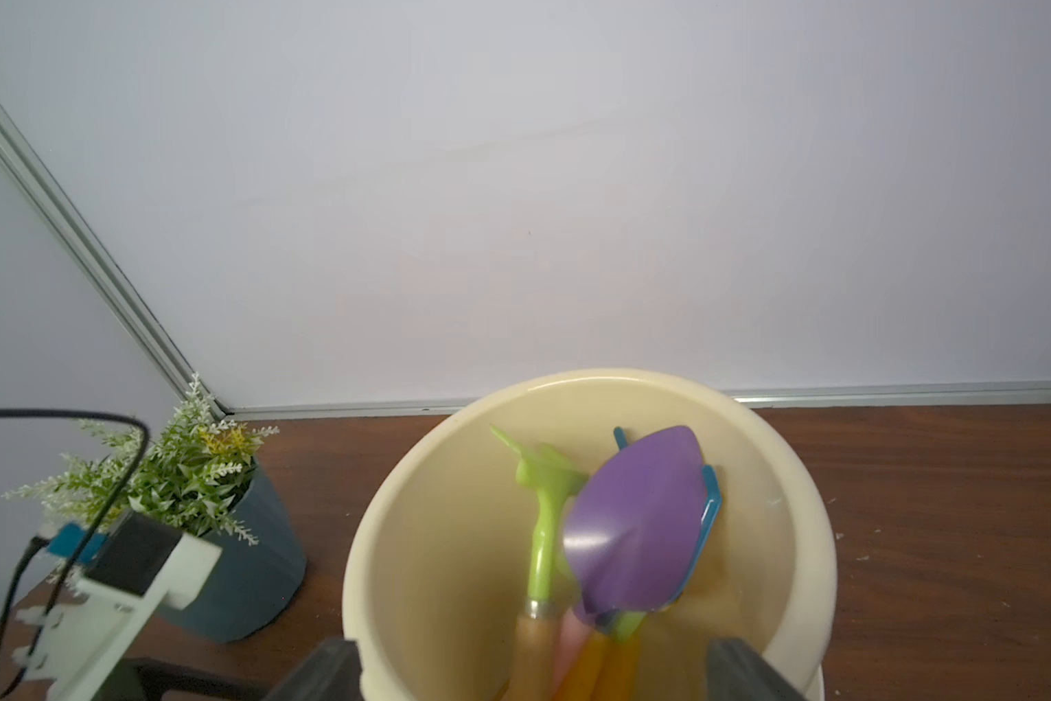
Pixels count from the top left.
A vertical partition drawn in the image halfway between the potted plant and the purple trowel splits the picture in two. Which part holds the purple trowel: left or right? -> Right
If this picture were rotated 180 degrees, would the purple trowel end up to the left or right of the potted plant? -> Left
